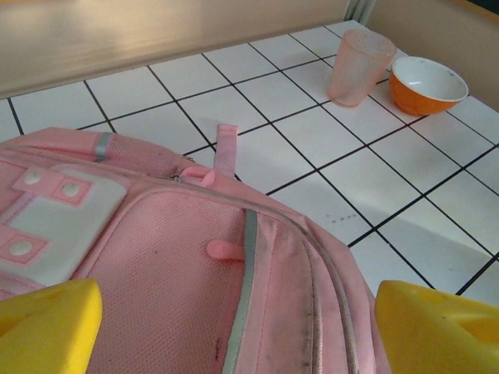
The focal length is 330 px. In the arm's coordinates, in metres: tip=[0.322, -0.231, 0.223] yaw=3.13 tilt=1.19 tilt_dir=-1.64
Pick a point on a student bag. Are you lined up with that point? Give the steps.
Student bag: at (176, 258)
Going straight down, the gripper lands: below the picture
Gap right in the picture ≈ -0.024 m
Gap up in the picture ≈ 0.068 m
Picture right, in the arm's axes = (cos(yaw), sin(yaw)) = (cos(3.13), sin(3.13)) = (-1.000, 0.012)
Picture up, in the arm's axes = (-sin(yaw), cos(yaw)) = (-0.012, -1.000)
Move = gap right × picture right + gap up × picture up = -0.024 × (-1.000, 0.012) + 0.068 × (-0.012, -1.000) = (0.023, -0.068) m
Goal = tip + move = (0.322, -0.231) + (0.023, -0.068) = (0.345, -0.299) m
Length of the move = √(0.023² + (-0.068)²) = 0.072 m
Lined up (within 0.02 m)? 0.072 ≥ 0.02, so no
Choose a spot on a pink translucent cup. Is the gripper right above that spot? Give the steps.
Pink translucent cup: at (360, 66)
Going straight down, the gripper lands: below the picture
Gap right in the picture ≈ 0.195 m
Gap up in the picture ≈ 0.385 m
Picture right, in the arm's axes = (cos(yaw), sin(yaw)) = (cos(3.13), sin(3.13)) = (-1.000, 0.012)
Picture up, in the arm's axes = (-sin(yaw), cos(yaw)) = (-0.012, -1.000)
Move = gap right × picture right + gap up × picture up = 0.195 × (-1.000, 0.012) + 0.385 × (-0.012, -1.000) = (-0.200, -0.383) m
Goal = tip + move = (0.322, -0.231) + (-0.200, -0.383) = (0.122, -0.614) m
Length of the move = √((-0.200)² + (-0.383)²) = 0.432 m
Lined up (within 0.02 m)? 0.432 ≥ 0.02, so no
